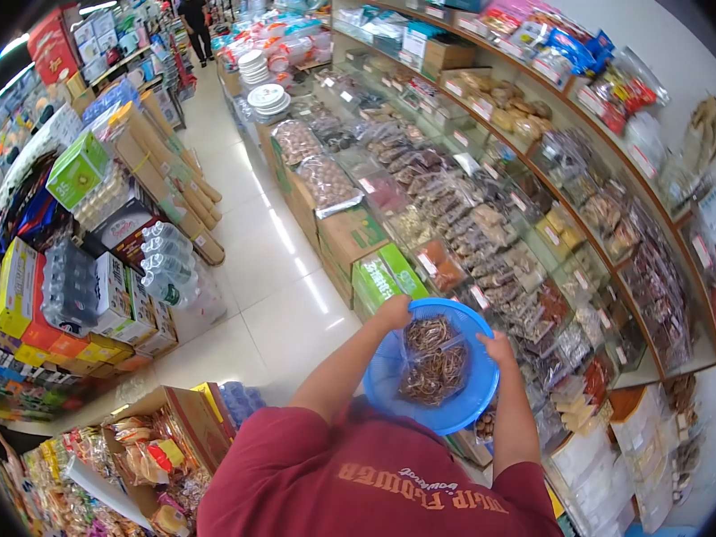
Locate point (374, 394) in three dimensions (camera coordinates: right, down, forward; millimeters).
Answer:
(39, 306, 622)

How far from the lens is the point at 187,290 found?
1.280m

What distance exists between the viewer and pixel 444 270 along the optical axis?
103.2 cm

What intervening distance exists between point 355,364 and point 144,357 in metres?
1.825

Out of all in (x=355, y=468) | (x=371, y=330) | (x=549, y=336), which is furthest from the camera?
(x=549, y=336)

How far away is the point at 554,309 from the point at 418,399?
0.717m

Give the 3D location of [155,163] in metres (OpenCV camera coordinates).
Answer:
(-1.102, -0.576, 1.111)

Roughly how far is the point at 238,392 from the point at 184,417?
629mm

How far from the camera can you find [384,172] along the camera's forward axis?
4.049 ft

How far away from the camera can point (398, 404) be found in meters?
0.664

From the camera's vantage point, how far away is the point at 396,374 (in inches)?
27.46

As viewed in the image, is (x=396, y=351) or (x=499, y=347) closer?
(x=499, y=347)

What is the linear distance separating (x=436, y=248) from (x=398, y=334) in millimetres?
476

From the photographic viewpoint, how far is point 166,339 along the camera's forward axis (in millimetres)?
1446

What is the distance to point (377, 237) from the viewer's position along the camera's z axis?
112.5cm

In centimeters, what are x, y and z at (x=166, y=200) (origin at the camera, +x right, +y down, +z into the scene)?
(-106.0, -38.2, 121.8)

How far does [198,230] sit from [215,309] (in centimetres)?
50.3

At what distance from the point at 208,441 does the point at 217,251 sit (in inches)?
54.97

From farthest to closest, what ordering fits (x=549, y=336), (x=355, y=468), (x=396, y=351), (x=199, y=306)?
(x=199, y=306), (x=549, y=336), (x=396, y=351), (x=355, y=468)

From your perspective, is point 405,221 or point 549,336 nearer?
point 549,336

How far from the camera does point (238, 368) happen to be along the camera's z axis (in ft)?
5.938

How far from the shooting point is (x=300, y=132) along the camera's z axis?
4.231ft

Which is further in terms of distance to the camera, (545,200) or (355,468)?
(545,200)
